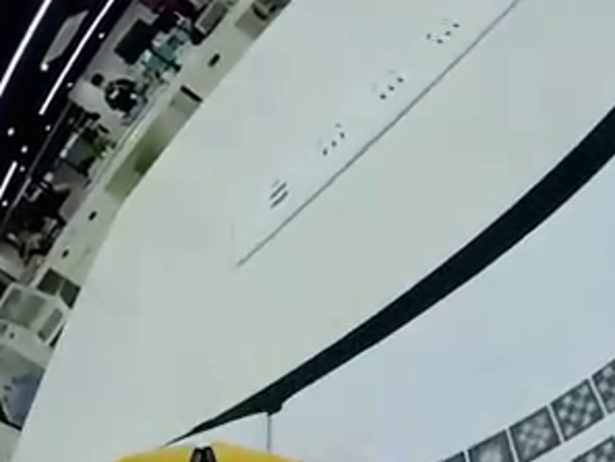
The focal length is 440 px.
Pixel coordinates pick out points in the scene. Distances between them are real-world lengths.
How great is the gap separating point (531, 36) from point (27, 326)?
3.400 metres

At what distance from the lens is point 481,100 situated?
157 millimetres

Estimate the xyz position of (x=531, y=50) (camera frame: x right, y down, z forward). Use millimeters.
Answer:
(92, -70, 147)

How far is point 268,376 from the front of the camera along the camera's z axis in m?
0.158

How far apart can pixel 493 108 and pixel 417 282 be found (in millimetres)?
73

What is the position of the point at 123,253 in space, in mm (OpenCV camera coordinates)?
(-243, 29, 544)

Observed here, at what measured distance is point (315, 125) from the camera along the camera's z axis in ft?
0.899

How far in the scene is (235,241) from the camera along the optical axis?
0.266 metres

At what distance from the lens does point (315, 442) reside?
11.0 centimetres

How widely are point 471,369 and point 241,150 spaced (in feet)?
1.055

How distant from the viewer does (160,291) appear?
32.3cm

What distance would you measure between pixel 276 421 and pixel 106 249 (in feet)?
2.136

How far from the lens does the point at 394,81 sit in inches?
8.81

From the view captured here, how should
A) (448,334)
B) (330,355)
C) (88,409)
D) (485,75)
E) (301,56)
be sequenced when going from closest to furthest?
(448,334), (330,355), (485,75), (88,409), (301,56)

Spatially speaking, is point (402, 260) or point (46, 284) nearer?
point (402, 260)

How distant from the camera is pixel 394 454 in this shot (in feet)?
0.295

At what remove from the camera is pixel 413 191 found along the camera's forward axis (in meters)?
0.161

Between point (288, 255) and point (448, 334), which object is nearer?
point (448, 334)

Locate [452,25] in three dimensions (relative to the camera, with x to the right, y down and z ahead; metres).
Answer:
(0.083, -0.107, 0.208)

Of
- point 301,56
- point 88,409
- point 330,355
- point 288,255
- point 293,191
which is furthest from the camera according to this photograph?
point 301,56

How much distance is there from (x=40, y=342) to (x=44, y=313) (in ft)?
1.009

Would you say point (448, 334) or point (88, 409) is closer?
point (448, 334)

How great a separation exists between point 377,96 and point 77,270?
2653mm
